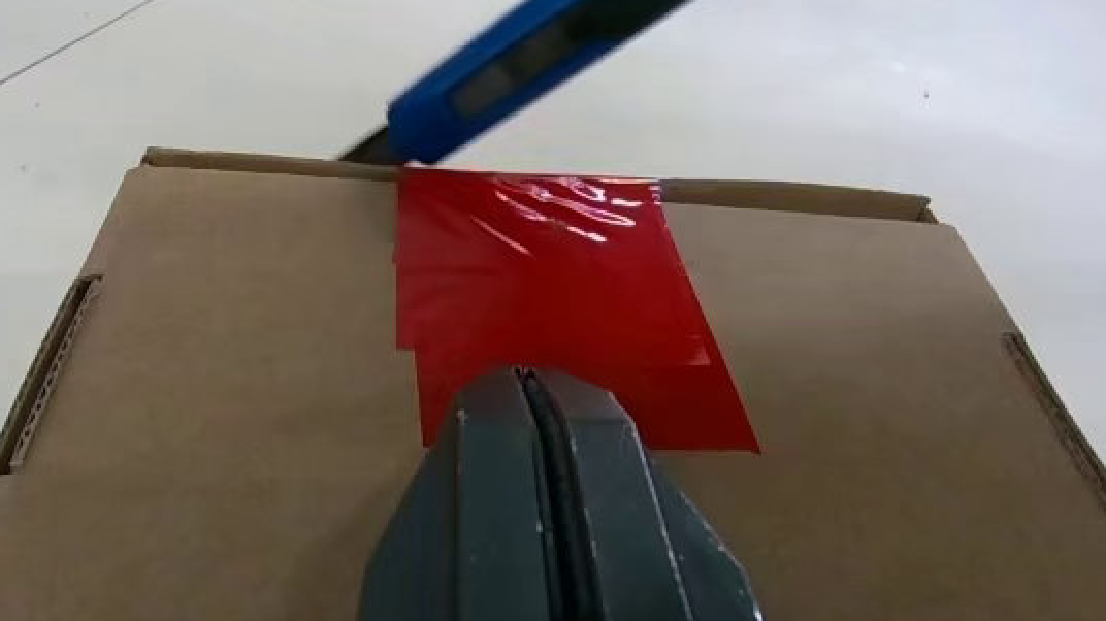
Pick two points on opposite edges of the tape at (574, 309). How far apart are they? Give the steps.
True size ~ 4.5 cm
Edge pixels: (398, 306), (703, 312)
Apparent size = sqrt((703 - 398)**2 + (312 - 306)**2) = 305 px
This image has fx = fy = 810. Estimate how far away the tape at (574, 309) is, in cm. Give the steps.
Depth = focal length * true size / apparent size = 810 * 4.5 / 305 = 12.0 cm
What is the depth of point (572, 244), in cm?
12.9
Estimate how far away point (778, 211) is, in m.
0.14
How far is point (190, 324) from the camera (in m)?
0.11
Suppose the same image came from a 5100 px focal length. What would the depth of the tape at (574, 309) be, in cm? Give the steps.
Depth = focal length * true size / apparent size = 5100 * 4.5 / 305 = 75.2 cm
